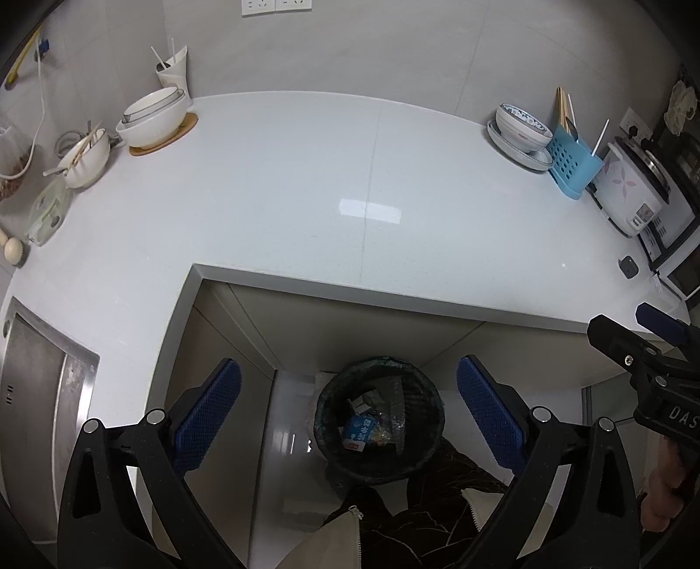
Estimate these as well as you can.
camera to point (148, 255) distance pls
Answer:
29.6 cm
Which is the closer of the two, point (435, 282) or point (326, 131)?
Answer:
point (435, 282)
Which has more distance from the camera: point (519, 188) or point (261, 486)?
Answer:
point (261, 486)
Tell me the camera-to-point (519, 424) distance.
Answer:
6.2 cm
